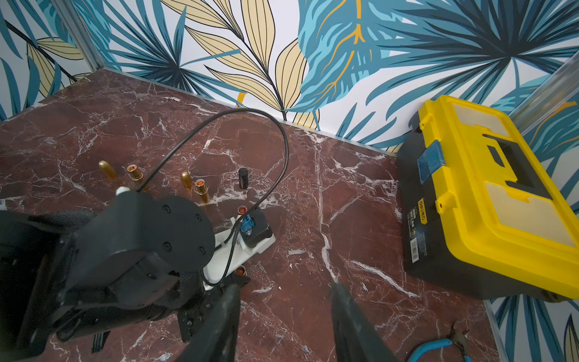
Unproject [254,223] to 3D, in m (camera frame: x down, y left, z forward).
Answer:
(0.047, 0.033, 0.231)

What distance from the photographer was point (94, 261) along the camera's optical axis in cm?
11.6

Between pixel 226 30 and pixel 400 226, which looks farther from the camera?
pixel 226 30

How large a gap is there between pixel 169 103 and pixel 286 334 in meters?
0.624

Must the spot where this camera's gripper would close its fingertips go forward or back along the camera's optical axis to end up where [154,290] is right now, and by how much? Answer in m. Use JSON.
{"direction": "forward", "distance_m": 0.043}

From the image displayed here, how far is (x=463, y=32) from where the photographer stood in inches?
15.80

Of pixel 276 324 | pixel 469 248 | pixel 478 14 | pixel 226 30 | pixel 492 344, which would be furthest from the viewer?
pixel 226 30

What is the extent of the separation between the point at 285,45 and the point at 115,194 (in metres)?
0.492

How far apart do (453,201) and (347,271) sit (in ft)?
0.668

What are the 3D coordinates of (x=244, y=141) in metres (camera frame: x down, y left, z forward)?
(-0.095, 0.109, 0.550)

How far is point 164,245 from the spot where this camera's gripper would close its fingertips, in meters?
0.089

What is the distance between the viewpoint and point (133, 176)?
39.6cm

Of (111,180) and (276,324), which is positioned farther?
(111,180)

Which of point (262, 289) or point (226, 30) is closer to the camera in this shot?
point (262, 289)

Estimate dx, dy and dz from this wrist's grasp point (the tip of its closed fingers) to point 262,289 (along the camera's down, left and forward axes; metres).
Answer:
(0.125, 0.038, 0.251)

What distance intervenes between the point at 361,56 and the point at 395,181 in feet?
0.987

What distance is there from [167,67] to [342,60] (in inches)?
20.89

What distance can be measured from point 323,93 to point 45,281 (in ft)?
1.894

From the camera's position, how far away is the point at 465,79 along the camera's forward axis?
45.2 cm

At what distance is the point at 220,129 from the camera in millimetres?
566

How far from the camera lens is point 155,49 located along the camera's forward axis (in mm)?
606

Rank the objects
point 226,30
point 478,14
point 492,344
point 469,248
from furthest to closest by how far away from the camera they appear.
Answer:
point 226,30, point 478,14, point 492,344, point 469,248

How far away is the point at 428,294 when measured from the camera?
1.231 feet

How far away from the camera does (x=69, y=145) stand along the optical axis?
1.541 ft

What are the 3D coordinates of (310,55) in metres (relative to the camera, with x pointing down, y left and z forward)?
(-0.284, -0.066, 0.505)

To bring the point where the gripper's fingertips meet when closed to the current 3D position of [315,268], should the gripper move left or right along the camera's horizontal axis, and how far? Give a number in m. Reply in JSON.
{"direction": "right", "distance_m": 0.057}

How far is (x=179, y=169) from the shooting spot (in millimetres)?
470
